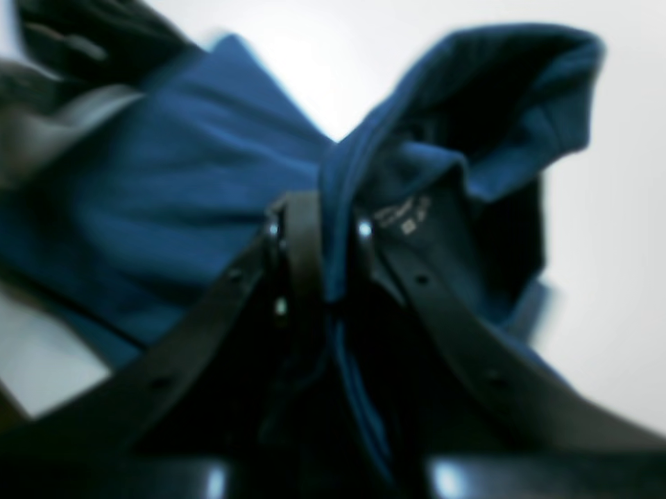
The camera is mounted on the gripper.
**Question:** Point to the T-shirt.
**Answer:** column 178, row 201

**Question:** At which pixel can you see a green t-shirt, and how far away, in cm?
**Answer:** I can't see the green t-shirt here.

